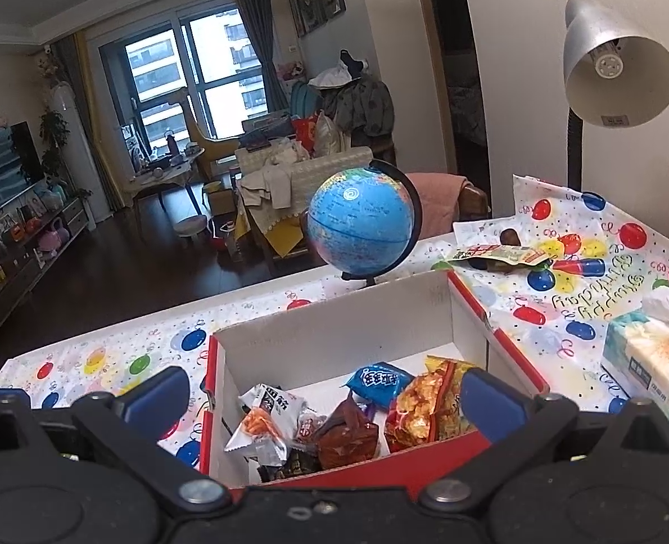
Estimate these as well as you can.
Who is nearer to the camera, the globe seen at column 361, row 228 or the brown packet seen at column 347, row 439? Tell me briefly. -> It looks like the brown packet is nearer.
Let me know the depth of the orange-red crisp bag seen at column 426, row 413. [centimeters] Round it. Tell me briefly. -> The orange-red crisp bag seen at column 426, row 413 sits about 33 cm away.
How far does the camera sit from the blue packet seen at column 381, row 380, in centimeters? Round it. Tell me briefly. -> Looks like 43 cm.
Depth ordering question: the surface at column 294, row 361 in front of the silver packet seen at column 260, row 419 relative to the camera? -> No
Are the camera and the surface at column 146, row 303 separated by more than 480 cm? -> No
Guess how far the surface at column 176, row 50 is from the lens. [centimeters] Round it. Tell me briefly. -> Roughly 423 cm.
I want to know how far the surface at column 528, row 467 is from the camera. [centimeters] Round it. Tell me briefly. -> Its depth is about 6 cm.
i need the depth for the surface at column 396, row 120
[centimeters] Round it. Tell me briefly. -> Approximately 213 cm.
